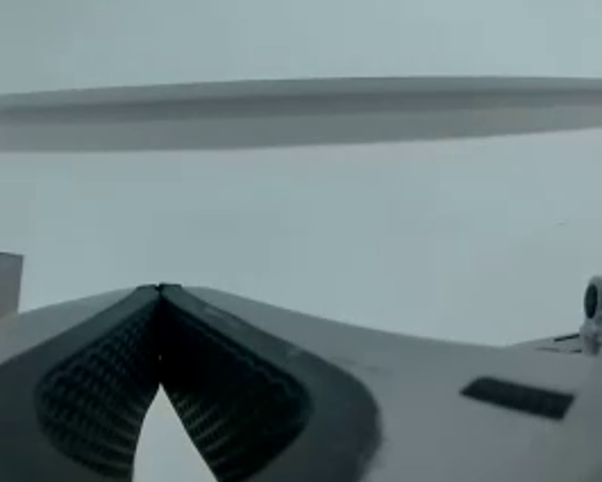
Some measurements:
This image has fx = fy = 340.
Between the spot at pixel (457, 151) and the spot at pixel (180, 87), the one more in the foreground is the spot at pixel (180, 87).
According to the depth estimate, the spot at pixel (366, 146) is one hundred eight centimetres from the camera.
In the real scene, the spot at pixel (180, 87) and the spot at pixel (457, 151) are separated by ninety-one centimetres, point to point.
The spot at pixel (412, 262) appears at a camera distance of one hundred thirteen centimetres.
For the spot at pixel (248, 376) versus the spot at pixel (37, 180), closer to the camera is the spot at pixel (248, 376).
